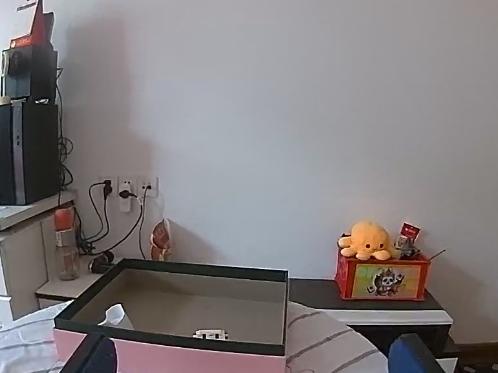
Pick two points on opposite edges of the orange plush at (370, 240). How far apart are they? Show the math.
True size: about 18.9 cm
Opposite edges: (339, 240), (390, 240)
Size in the image = 390 - 339 = 51 px
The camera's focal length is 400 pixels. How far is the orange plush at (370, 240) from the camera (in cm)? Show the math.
Depth = focal length * true size / size in the image = 400 * 18.9 / 51 = 148.2 cm
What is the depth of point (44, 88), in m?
1.30
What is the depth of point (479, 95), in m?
1.40
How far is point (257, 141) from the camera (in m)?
1.50
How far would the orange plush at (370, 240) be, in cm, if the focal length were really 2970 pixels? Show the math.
Depth = focal length * true size / size in the image = 2970 * 18.9 / 51 = 1100.6 cm
